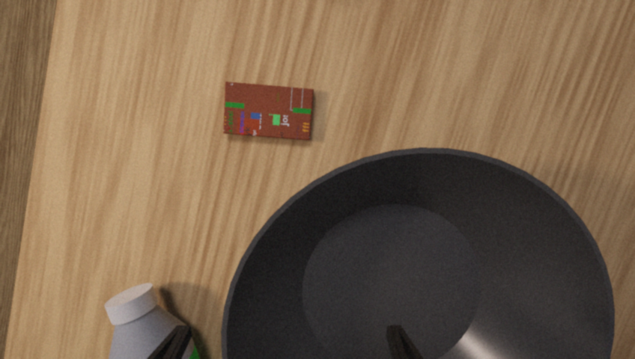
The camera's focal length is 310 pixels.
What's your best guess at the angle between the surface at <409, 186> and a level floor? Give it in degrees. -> 53 degrees
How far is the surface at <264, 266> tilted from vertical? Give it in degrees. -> 33 degrees
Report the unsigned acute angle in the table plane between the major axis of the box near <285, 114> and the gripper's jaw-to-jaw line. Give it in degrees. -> 4 degrees
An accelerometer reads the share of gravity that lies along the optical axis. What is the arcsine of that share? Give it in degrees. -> 82 degrees
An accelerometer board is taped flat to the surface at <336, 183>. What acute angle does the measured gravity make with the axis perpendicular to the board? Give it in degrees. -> 60 degrees
